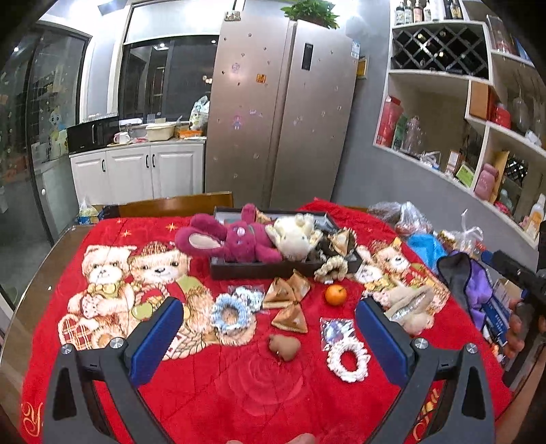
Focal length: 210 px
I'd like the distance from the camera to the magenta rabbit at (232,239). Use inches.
15.3 inches
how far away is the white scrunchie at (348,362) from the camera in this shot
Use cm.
25.7 centimetres
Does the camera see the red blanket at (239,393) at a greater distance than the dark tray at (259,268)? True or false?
false
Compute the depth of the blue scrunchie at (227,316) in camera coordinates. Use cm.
31.0 centimetres
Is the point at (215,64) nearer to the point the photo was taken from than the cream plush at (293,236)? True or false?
false
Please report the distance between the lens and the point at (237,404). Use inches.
7.7 inches
